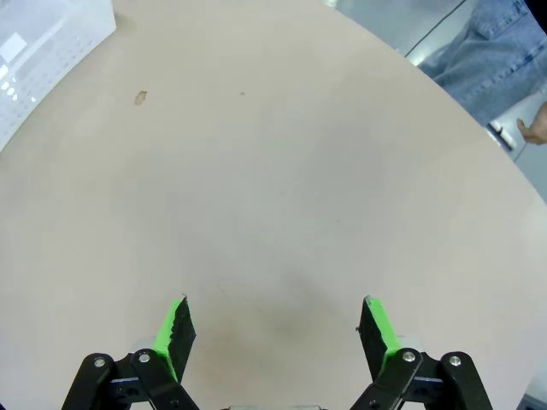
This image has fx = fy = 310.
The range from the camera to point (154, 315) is 23.5cm.
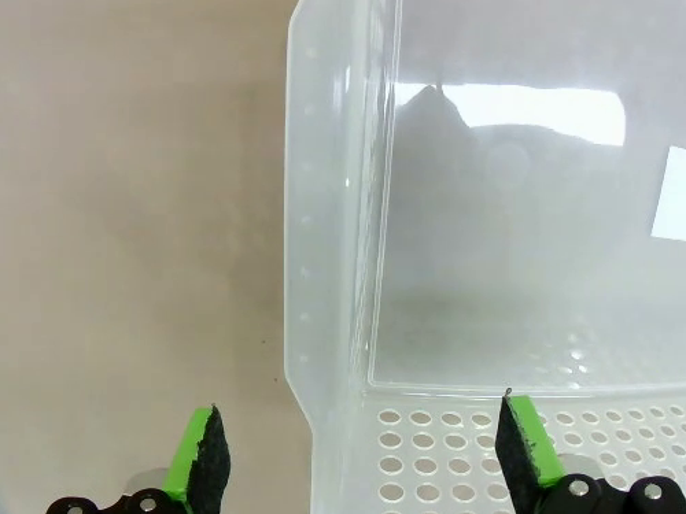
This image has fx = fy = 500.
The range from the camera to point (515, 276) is 17.2cm.
